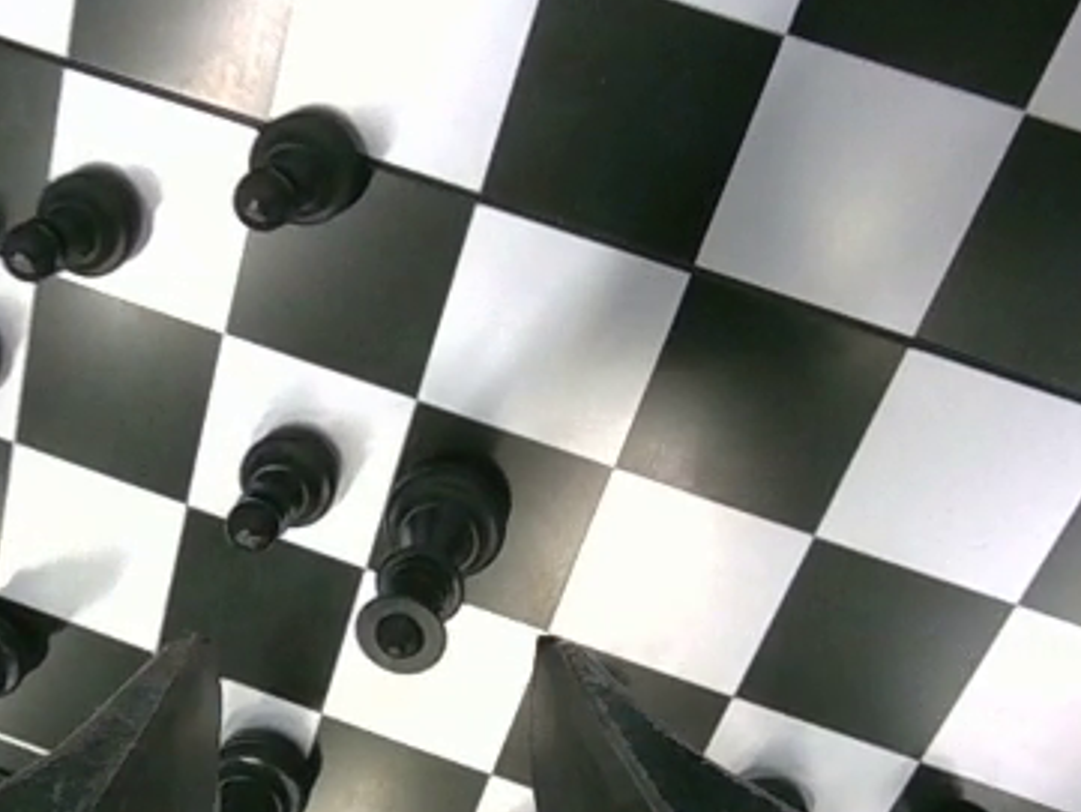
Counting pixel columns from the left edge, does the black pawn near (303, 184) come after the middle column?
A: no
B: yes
A: no
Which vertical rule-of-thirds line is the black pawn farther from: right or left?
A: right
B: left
A: right
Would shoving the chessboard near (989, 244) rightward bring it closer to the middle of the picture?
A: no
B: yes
A: no
